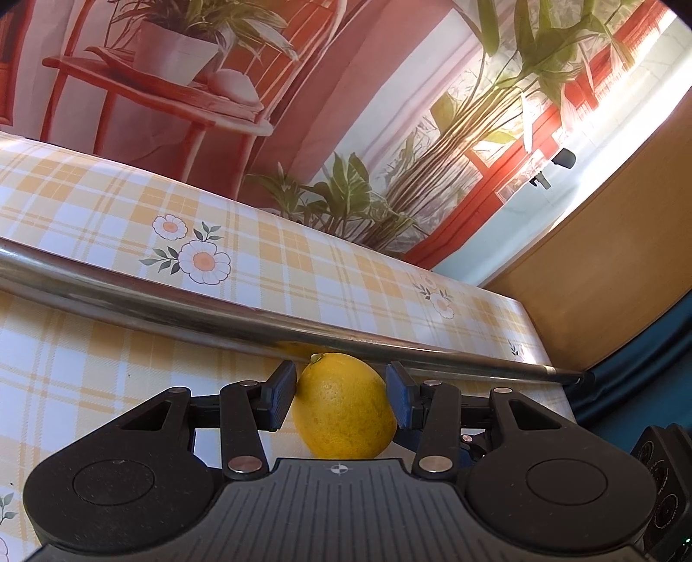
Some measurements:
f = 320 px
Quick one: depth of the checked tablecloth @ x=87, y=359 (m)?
Approx. 0.124m
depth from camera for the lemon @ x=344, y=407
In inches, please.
Approx. 5.5in
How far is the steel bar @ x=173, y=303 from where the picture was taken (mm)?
Approx. 149mm
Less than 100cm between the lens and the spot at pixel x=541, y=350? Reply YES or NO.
YES
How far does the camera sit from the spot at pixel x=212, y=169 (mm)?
Approx. 516mm
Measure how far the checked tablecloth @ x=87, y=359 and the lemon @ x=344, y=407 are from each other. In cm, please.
Approx. 13.1cm
